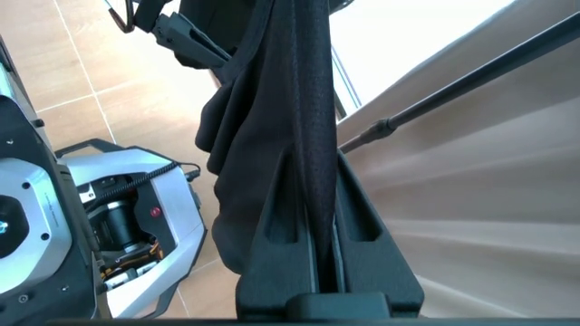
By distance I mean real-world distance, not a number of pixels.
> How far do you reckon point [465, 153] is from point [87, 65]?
Approximately 131.3 cm.
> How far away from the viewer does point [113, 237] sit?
Approximately 88.2 cm.
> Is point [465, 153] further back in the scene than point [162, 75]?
No.
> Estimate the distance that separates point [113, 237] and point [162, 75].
Approximately 64.9 cm.
